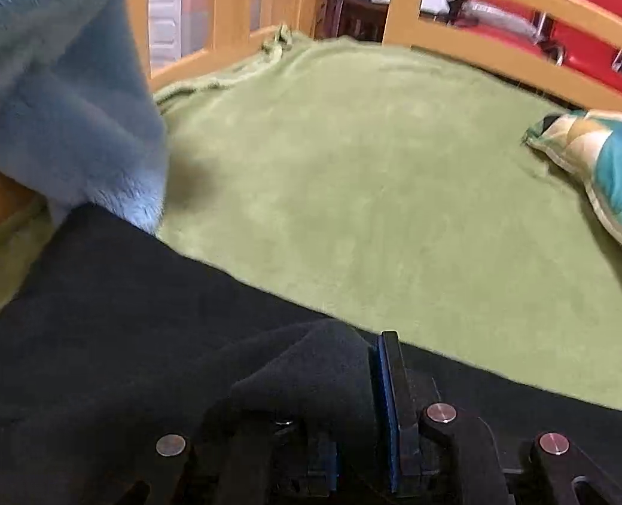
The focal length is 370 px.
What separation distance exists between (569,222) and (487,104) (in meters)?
0.278

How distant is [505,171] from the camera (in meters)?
0.403

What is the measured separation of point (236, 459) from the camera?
0.065 meters

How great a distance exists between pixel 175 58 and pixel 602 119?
64.2 centimetres

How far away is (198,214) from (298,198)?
3.67 inches

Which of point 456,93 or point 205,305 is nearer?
point 205,305

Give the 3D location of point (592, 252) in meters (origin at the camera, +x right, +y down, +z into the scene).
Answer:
(0.303, 0.001, 0.313)

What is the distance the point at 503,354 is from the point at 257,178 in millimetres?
271

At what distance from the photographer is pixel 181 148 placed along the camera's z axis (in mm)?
390

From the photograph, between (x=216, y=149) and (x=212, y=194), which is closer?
(x=212, y=194)

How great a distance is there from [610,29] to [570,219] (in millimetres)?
457

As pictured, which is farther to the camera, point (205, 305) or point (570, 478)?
point (205, 305)

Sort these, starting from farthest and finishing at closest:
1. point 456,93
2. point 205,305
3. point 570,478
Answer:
point 456,93 → point 205,305 → point 570,478

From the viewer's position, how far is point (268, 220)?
0.317m

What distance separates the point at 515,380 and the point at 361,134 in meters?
0.329

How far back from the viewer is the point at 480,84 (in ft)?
1.860

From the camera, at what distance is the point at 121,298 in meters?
0.225

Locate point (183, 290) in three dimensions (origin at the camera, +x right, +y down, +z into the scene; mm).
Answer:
(-86, 25, 236)

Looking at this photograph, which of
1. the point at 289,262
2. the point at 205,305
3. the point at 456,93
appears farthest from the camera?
the point at 456,93

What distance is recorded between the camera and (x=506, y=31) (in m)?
1.128

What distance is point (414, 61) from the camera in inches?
23.65

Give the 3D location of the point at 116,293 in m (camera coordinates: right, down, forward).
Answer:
(-0.133, 0.028, 0.226)

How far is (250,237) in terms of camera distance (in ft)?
0.990
